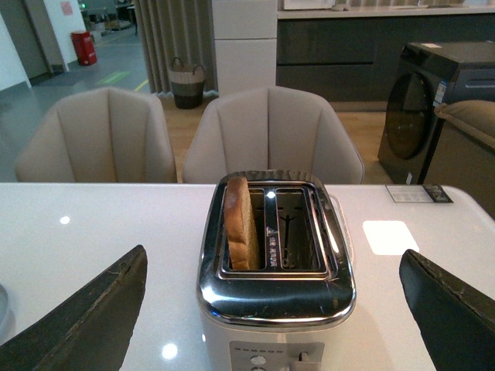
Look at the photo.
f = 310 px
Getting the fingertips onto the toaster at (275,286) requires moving 0.02m to the right, 0.14m down and 0.12m forward.
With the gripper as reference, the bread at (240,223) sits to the left.
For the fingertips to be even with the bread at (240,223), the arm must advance 0.17m.
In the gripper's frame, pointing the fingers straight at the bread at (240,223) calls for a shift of 0.02m to the left and 0.11m down.
